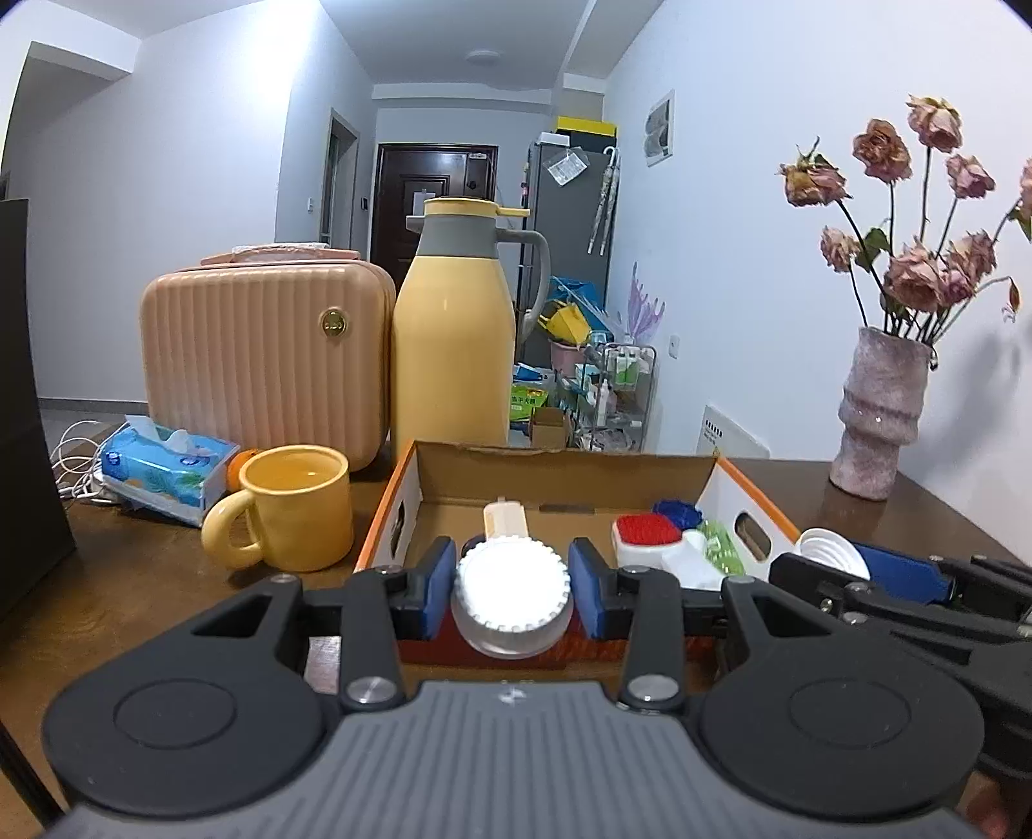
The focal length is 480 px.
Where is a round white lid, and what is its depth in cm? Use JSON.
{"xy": [513, 597], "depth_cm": 12.5}
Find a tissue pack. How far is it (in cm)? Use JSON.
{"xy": [168, 468], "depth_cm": 36.9}
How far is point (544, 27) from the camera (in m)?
2.46
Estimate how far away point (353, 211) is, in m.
3.73
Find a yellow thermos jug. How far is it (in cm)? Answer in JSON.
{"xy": [455, 330], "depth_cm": 47.8}
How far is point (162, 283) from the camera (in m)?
0.41
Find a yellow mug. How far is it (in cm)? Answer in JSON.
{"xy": [294, 514], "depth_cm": 34.1}
